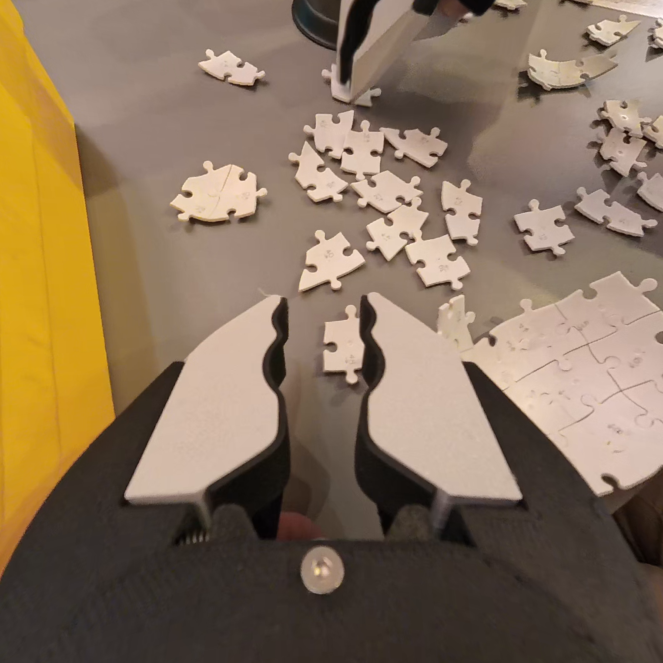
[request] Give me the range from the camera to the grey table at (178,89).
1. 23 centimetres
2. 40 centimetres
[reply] 1
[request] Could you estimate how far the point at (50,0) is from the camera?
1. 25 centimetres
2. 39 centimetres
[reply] 1
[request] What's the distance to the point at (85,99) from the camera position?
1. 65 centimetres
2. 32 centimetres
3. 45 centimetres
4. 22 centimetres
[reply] 4
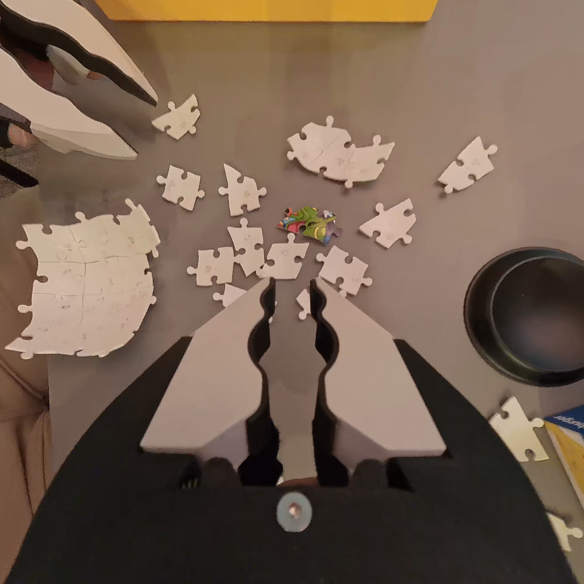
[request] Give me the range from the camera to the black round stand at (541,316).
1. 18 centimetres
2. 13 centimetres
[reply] 1
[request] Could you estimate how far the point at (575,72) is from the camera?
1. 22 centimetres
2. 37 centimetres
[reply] 1
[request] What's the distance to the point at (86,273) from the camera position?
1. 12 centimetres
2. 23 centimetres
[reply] 2
